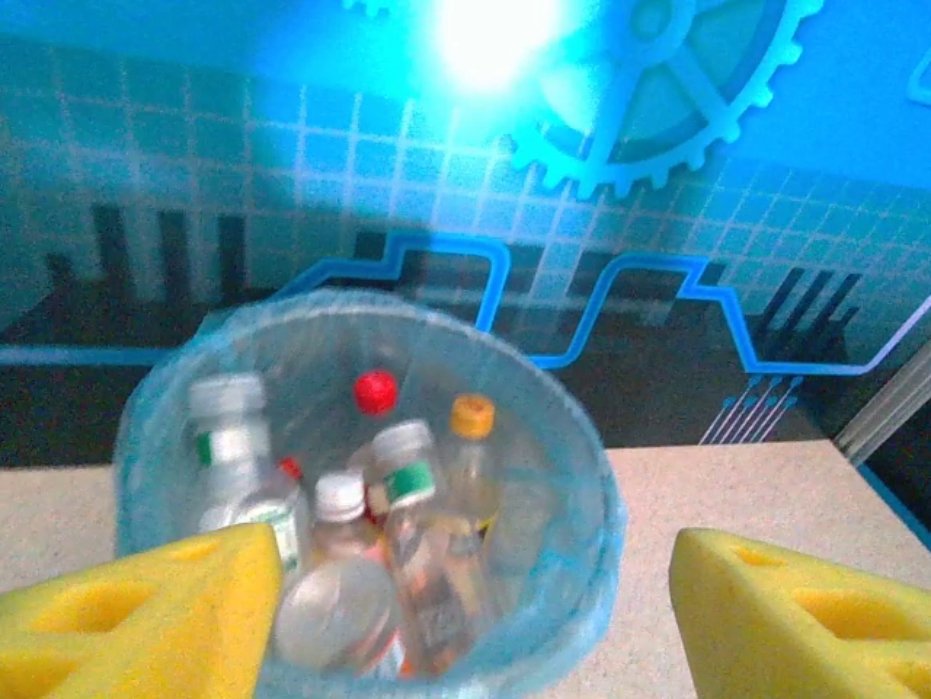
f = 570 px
As viewed by the camera, the bottle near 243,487 sits, relative to the gripper fingers, on the left.
To get the white cap near 341,491 to the position of the bottle near 243,487, move it in camera terms 43mm left, 14mm up and 46mm back.
